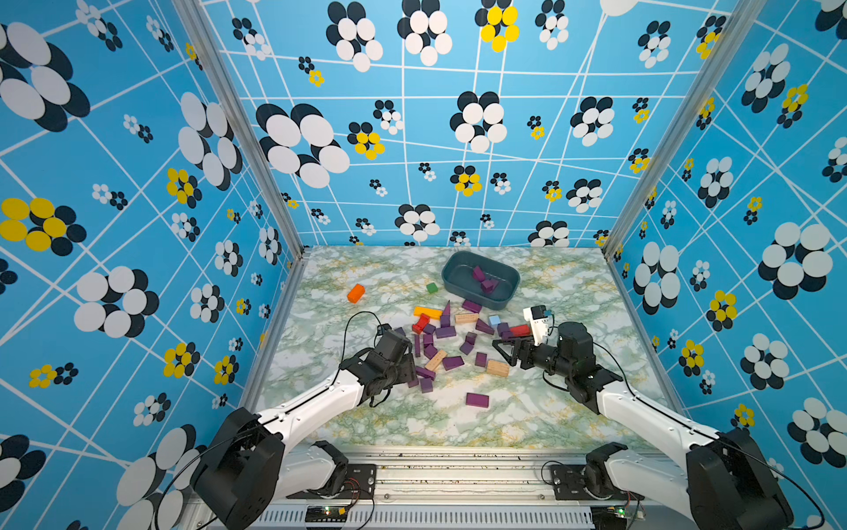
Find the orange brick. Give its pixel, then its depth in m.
(355, 293), 1.085 m
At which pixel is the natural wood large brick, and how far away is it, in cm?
(494, 367), 90.5 cm
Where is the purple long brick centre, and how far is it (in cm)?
(450, 363), 93.7 cm
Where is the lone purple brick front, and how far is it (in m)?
(482, 400), 0.867 m
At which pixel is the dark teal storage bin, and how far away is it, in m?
(485, 283), 1.084 m
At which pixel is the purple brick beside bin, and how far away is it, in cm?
(469, 305), 105.8 cm
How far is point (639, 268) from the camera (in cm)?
110.0
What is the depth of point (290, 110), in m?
0.875
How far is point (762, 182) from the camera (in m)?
0.686
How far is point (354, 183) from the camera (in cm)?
106.0
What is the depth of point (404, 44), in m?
0.772
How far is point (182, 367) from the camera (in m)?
0.712
